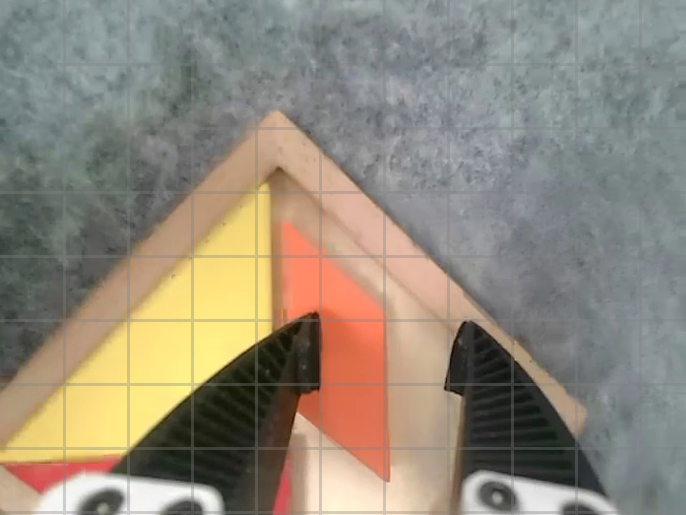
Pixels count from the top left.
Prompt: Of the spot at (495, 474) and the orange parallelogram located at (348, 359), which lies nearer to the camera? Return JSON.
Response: {"estimate": "spot at (495, 474)"}

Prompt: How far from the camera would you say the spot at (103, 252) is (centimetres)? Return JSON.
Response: {"estimate_cm": 12.4}

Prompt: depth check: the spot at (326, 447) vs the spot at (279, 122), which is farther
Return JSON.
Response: {"estimate": "spot at (326, 447)"}

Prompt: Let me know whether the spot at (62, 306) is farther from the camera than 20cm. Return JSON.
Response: {"estimate": false}

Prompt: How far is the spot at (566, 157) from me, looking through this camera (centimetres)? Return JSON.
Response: {"estimate_cm": 13.4}

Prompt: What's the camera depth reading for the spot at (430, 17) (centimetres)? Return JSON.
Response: {"estimate_cm": 12.4}

